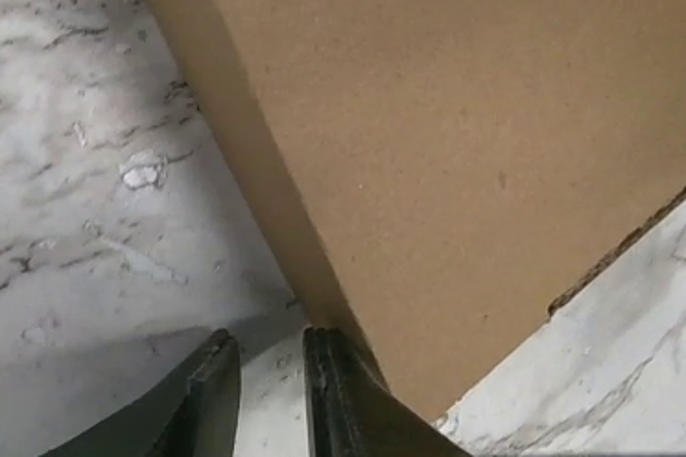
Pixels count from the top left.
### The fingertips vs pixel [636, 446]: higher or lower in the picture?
In the picture, the fingertips appear higher than pixel [636, 446].

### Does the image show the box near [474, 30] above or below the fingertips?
The box near [474, 30] appears above the fingertips in the image.

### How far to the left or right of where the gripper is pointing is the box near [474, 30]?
1.4 inches right, roughly.

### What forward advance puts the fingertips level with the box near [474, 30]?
0.9 inches more.

